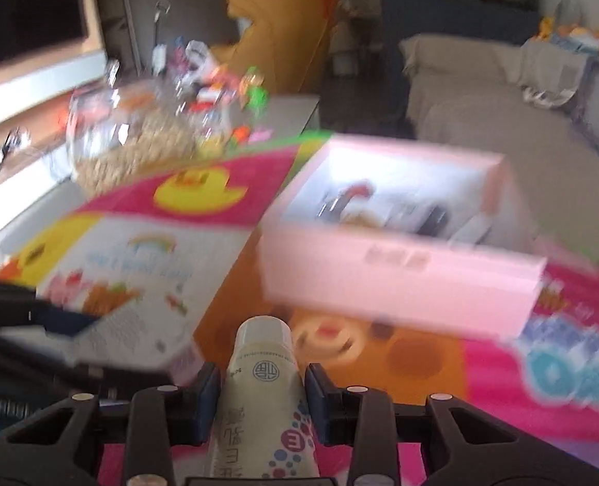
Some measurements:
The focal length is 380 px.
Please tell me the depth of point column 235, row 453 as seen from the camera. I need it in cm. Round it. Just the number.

9

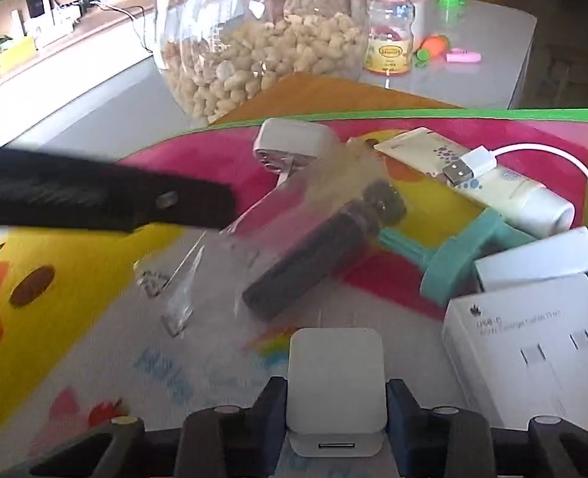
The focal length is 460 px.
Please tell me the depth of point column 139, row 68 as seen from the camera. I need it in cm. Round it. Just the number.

198

